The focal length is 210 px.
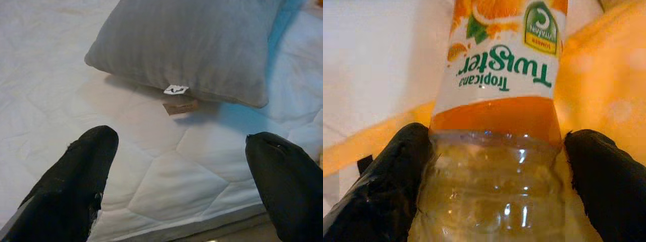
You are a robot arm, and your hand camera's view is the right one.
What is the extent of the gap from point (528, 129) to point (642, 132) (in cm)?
6.4

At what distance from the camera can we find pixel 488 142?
71 mm

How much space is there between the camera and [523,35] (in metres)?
0.075

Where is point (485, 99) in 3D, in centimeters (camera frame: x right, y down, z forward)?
(0.0, -0.7, 7.2)

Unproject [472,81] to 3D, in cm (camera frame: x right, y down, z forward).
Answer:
(-0.4, -1.4, 7.5)

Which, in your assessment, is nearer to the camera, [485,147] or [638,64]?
[485,147]

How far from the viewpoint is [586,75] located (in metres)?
0.109

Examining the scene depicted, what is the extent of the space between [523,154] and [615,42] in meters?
0.086

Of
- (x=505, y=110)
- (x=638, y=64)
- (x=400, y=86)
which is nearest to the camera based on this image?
(x=505, y=110)

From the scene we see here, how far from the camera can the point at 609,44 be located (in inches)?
4.31

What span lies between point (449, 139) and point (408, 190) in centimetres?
2.2

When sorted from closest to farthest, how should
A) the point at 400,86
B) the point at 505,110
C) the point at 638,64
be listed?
1. the point at 505,110
2. the point at 638,64
3. the point at 400,86

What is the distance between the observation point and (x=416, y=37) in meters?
0.137

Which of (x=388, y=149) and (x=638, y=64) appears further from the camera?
(x=638, y=64)

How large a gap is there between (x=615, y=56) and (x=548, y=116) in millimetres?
63

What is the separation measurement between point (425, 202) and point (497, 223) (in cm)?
2.8

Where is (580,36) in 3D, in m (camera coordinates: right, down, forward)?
(0.054, -0.047, 0.115)

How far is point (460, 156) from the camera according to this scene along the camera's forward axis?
76 mm

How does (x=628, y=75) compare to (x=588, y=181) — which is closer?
(x=588, y=181)

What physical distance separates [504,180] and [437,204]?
0.086 feet

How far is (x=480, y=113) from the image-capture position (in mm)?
72

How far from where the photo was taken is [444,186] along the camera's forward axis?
75 millimetres

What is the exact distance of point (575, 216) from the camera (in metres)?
0.085
